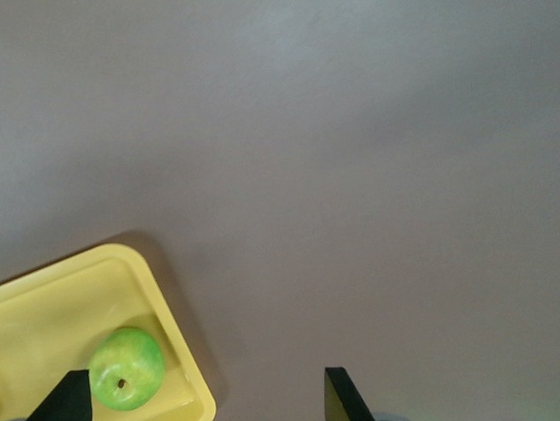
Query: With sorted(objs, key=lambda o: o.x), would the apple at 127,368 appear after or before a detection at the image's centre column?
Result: before
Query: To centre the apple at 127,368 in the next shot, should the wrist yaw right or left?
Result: left
